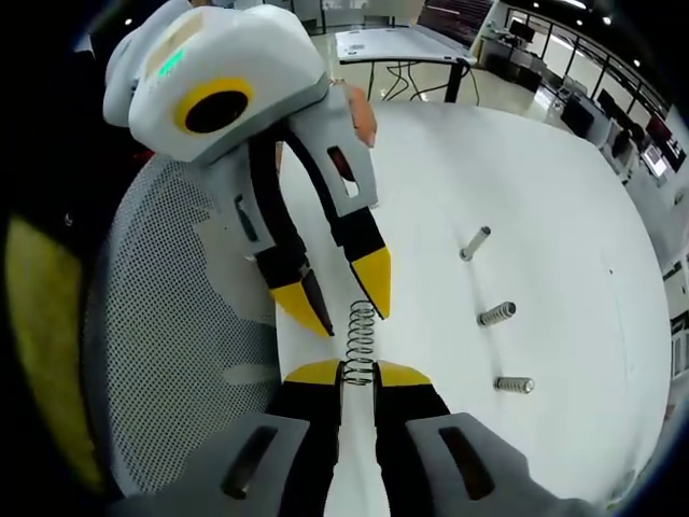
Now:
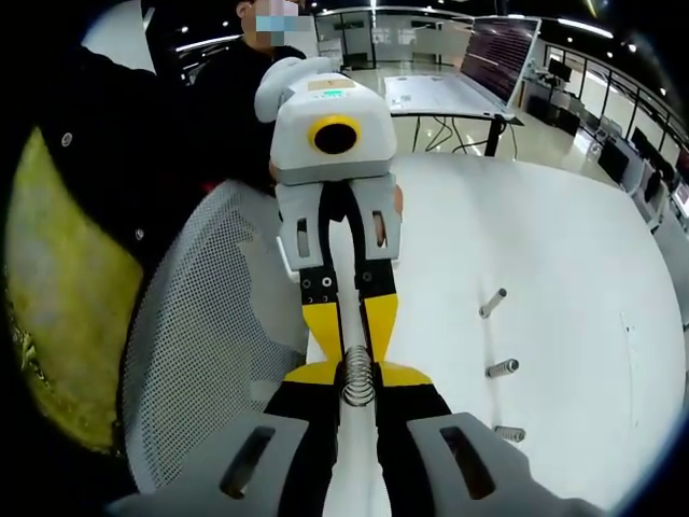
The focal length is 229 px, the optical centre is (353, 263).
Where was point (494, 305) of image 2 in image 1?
[476, 246]
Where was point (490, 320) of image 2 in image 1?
[473, 262]
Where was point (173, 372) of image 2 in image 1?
[136, 373]
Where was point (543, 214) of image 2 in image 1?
[513, 157]
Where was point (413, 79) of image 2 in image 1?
[366, 32]
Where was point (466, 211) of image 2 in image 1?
[432, 153]
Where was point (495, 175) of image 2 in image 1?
[459, 119]
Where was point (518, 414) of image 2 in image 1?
[518, 362]
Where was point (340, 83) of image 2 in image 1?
moved
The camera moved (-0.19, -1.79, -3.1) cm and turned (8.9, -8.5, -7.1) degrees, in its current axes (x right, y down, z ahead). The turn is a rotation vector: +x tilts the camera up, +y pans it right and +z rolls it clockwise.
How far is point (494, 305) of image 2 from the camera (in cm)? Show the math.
Same point in image 1: (476, 246)
Lens distortion: too large to triangulate
Depth ~ 22.6 cm
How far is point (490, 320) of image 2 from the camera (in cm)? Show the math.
Same point in image 1: (473, 262)
Lens distortion: too large to triangulate
Depth ~ 25.0 cm
